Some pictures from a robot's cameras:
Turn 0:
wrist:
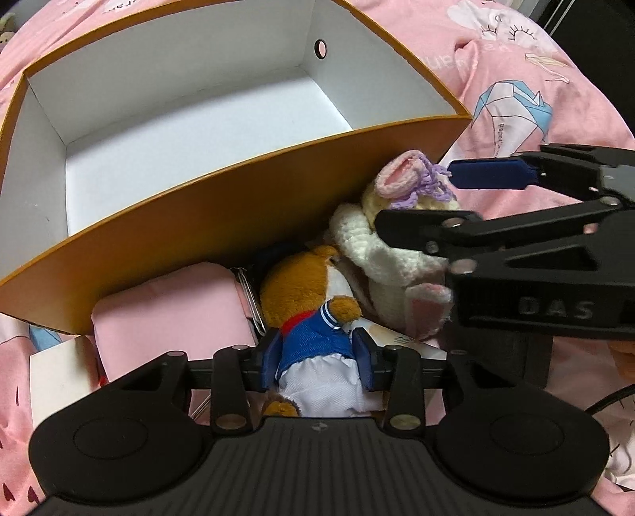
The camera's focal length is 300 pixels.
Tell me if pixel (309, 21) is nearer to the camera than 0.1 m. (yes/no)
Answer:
no
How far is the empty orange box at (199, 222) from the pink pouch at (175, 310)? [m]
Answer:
0.047 m
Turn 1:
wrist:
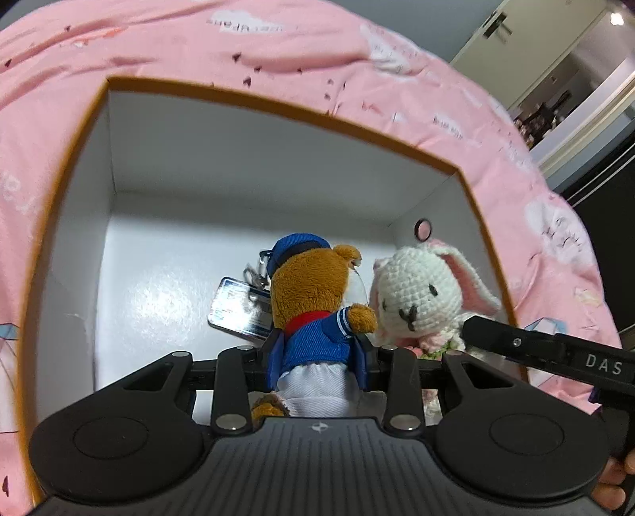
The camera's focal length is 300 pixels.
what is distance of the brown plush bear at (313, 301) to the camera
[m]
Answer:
0.142 m
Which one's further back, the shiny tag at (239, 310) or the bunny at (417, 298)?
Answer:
the shiny tag
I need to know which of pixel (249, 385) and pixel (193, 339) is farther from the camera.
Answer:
pixel (193, 339)
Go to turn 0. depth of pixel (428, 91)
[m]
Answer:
0.175 m
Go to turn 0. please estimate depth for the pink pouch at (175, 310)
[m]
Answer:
0.137 m
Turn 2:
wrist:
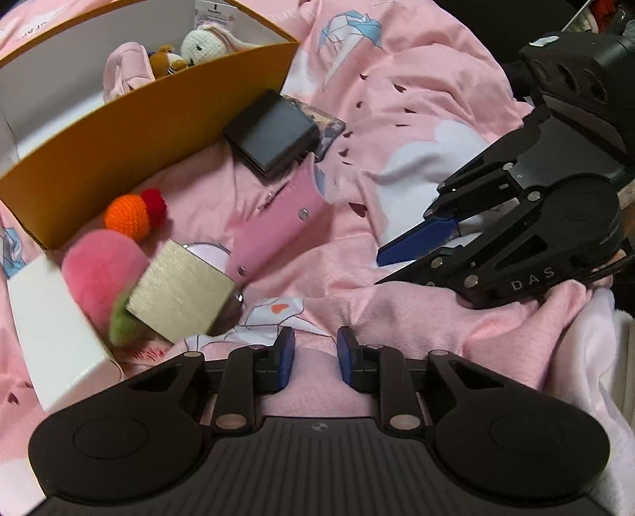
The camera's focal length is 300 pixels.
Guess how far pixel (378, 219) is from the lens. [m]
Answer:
0.207 m
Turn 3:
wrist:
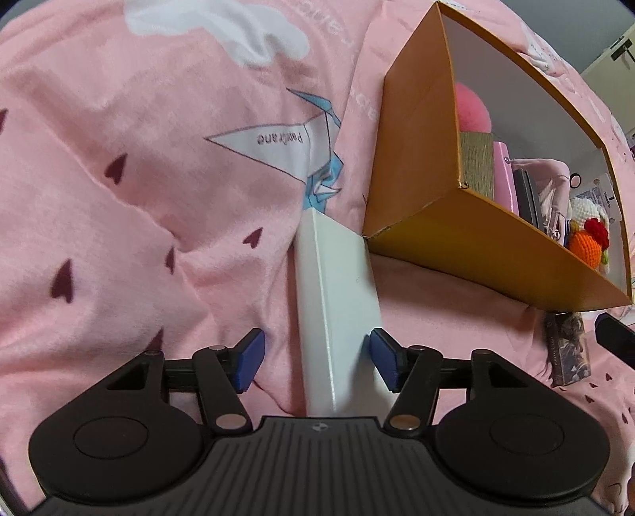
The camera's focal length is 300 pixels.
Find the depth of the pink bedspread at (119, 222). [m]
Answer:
0.107 m
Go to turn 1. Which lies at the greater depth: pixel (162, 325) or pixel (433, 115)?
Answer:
pixel (433, 115)
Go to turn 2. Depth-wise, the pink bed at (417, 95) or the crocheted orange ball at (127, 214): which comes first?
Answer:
the crocheted orange ball
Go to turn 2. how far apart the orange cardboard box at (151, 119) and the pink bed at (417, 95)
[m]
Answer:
0.254 m
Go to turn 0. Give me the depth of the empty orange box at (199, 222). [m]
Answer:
0.127 m
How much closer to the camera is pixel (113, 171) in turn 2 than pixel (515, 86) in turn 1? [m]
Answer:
1.455 m
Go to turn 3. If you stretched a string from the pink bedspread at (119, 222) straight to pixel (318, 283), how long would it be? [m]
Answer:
0.103 m
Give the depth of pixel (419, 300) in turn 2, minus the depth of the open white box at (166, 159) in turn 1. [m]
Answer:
-0.056 m
